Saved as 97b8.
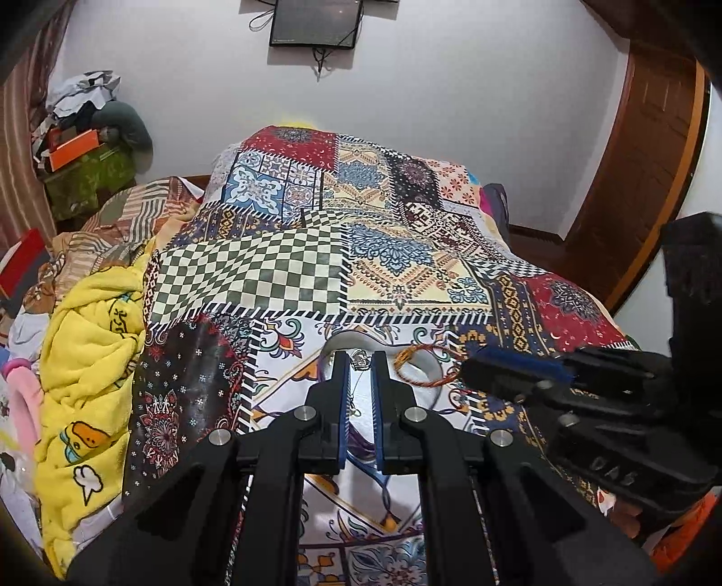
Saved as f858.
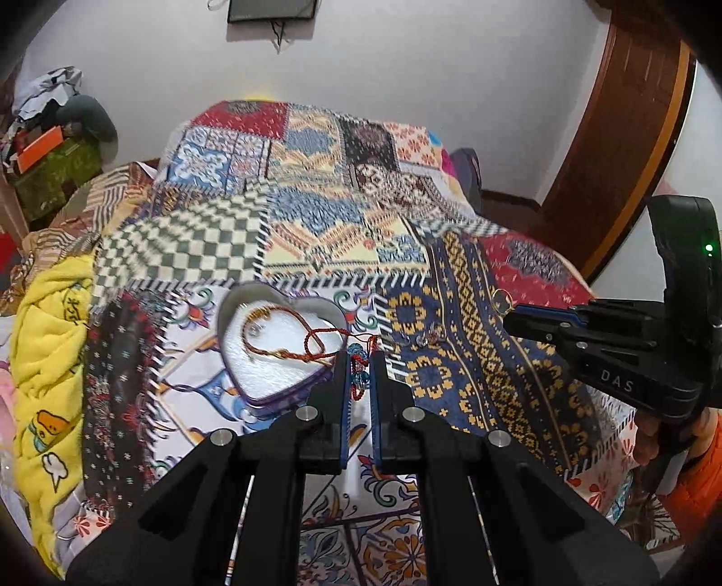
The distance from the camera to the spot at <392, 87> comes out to 115.3 cm.
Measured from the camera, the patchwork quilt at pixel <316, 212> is 29.9 cm away.
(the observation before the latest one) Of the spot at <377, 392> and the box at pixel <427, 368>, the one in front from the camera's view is the spot at <377, 392>.
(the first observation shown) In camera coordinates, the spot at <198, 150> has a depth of 118.3 cm.
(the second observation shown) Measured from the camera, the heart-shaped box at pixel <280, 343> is 19.5 cm away.
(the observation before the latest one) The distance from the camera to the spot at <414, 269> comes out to 32.2 cm.
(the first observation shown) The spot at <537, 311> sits 32.8 cm from the camera.
